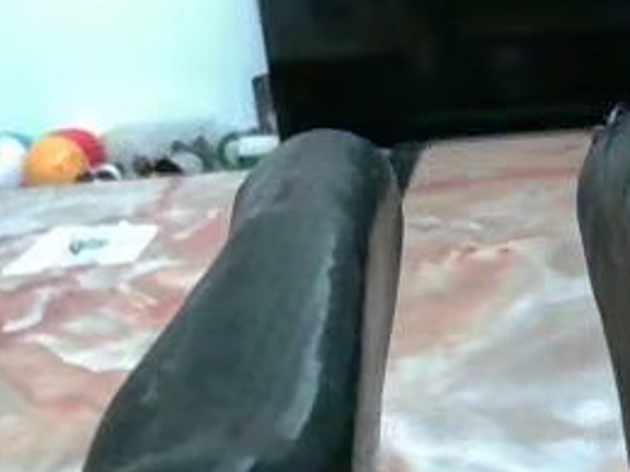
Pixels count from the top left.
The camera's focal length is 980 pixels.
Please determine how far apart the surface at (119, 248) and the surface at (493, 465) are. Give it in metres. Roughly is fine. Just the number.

0.45

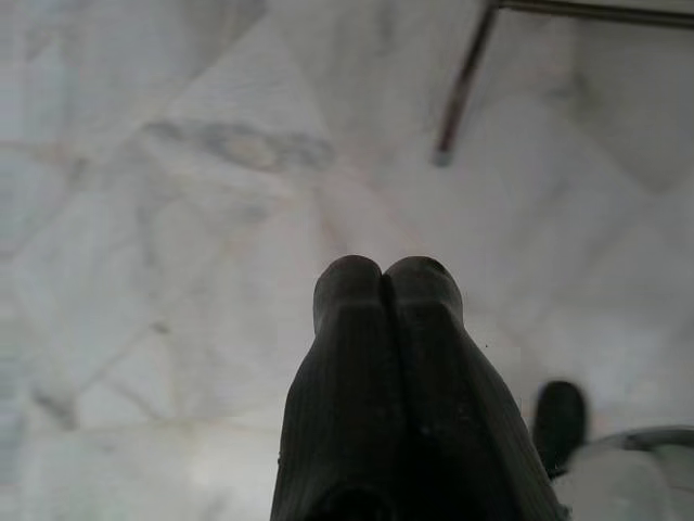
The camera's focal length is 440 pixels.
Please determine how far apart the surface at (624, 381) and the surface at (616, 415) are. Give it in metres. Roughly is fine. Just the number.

0.04

